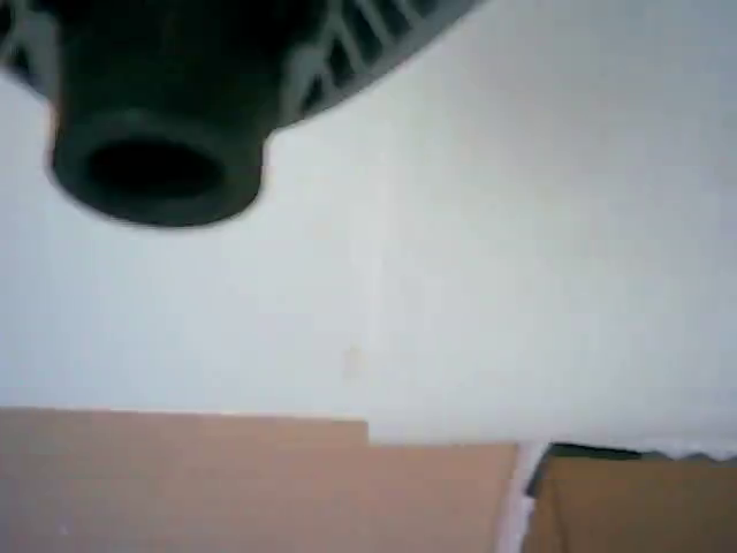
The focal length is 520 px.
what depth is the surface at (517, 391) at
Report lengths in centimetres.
Its depth is about 29.8 centimetres.
